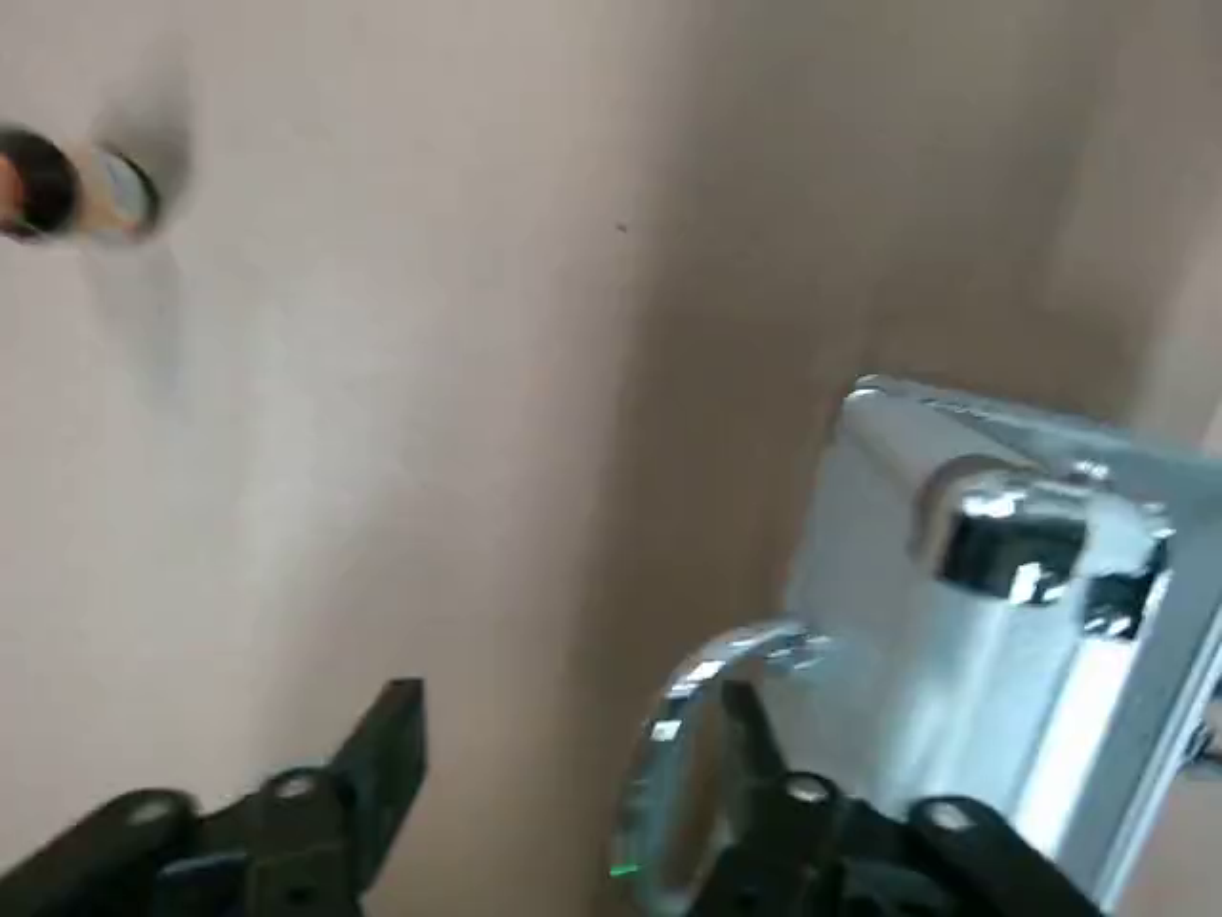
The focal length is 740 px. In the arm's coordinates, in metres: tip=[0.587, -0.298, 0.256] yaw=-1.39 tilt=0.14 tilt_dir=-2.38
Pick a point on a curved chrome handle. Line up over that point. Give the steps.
Curved chrome handle: at (661, 765)
Going straight down, the gripper lands at: (570, 448)
Gap right in the picture ≈ 0.024 m
Gap up in the picture ≈ -0.051 m
Picture right, in the arm's axes = (cos(yaw), sin(yaw)) = (cos(-1.39), sin(-1.39)) = (0.180, -0.984)
Picture up, in the arm's axes = (-sin(yaw), cos(yaw)) = (0.984, 0.180)
Move = gap right * picture right + gap up * picture up = 0.024 * (0.180, -0.984) + (-0.051) * (0.984, 0.180) = (-0.046, -0.033) m
Goal = tip + move = (0.587, -0.298) + (-0.046, -0.033) = (0.541, -0.331) m
Length of the move = sqrt((-0.046)^2 + (-0.033)^2) = 0.057 m
Lined up before moving (within 0.02 m)? 0.057 >= 0.02, so no
